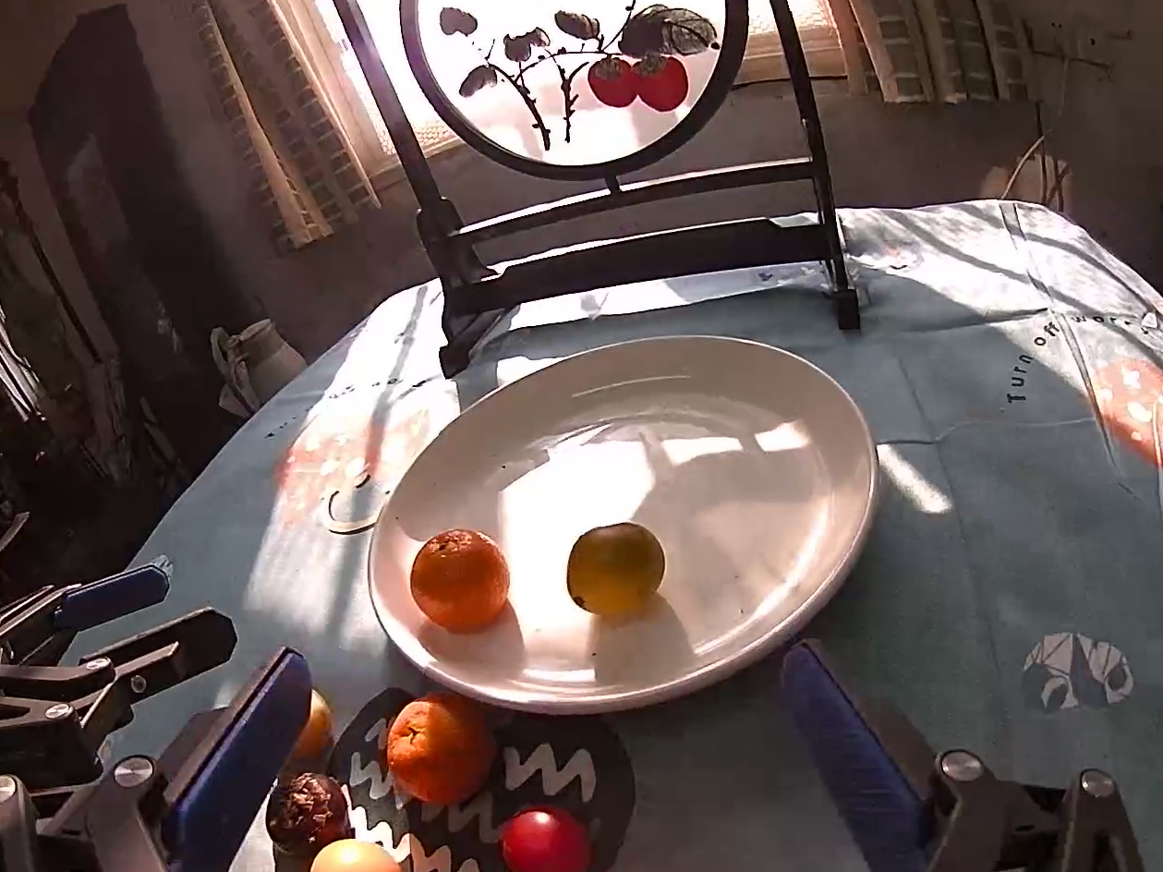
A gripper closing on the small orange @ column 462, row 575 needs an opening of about 45 mm.
